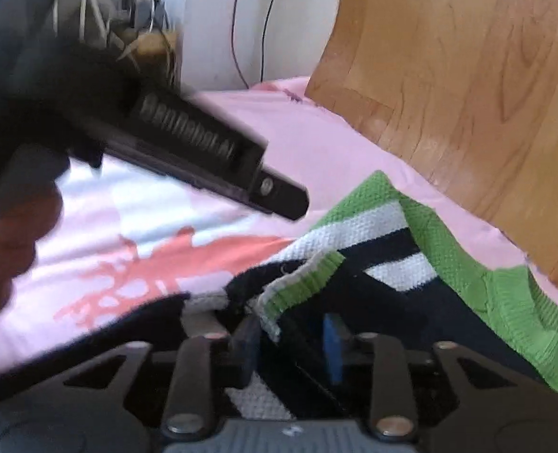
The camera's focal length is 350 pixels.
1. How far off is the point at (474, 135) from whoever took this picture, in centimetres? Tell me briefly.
About 34.6 cm from the camera.
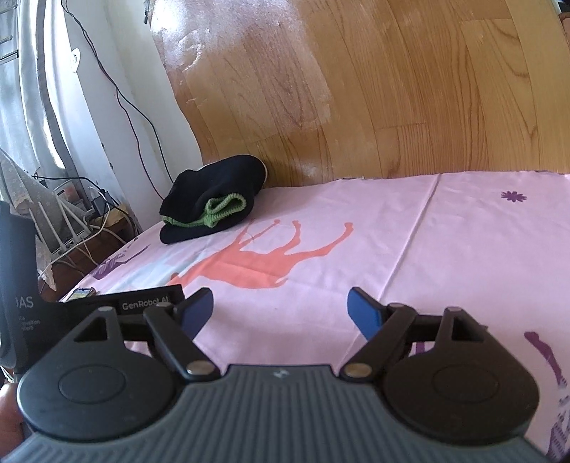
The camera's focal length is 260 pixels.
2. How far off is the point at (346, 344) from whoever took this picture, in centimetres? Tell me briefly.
About 15.0 cm from the camera.
